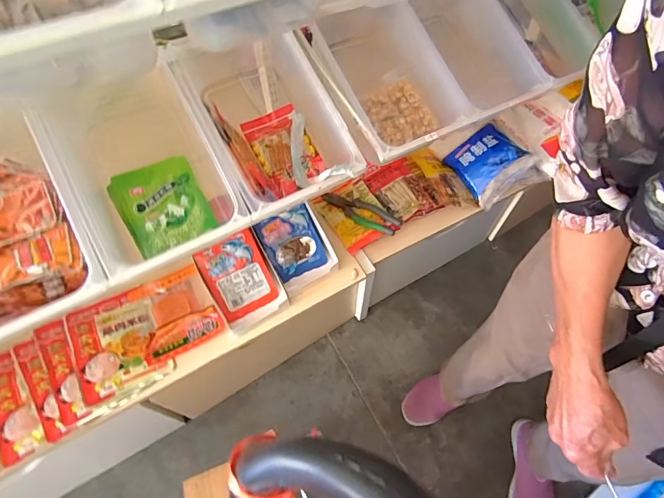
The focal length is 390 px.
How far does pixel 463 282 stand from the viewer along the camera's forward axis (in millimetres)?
1205

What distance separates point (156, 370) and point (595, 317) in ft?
2.39

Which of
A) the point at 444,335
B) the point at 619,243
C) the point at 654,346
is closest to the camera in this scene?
the point at 619,243

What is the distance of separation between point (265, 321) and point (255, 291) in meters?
0.06

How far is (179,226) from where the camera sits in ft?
2.18

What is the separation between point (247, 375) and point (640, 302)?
0.93 meters

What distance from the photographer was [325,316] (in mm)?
1138

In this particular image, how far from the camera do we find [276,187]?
706 mm

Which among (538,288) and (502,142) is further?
(502,142)

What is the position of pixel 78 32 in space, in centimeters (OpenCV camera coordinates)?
(-20.5, -17.9, 32.7)

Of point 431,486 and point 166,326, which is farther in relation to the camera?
point 431,486

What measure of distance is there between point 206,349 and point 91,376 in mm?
190

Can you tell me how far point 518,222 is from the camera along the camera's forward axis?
51.49 inches

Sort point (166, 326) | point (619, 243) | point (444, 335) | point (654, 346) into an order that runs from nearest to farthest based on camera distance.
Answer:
point (619, 243) → point (654, 346) → point (166, 326) → point (444, 335)

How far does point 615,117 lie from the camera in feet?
0.76

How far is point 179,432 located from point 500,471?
80.1cm

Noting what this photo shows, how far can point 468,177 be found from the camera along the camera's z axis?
3.163 feet

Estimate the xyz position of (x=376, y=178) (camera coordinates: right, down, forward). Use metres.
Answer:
(0.113, -0.177, 0.953)

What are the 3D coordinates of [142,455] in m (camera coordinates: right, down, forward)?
(-0.450, 0.492, 1.046)

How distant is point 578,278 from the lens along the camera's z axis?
35.3 centimetres

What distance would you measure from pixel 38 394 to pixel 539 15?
1.36 meters

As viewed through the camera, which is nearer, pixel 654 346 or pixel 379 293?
pixel 654 346

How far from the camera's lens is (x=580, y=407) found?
372 millimetres
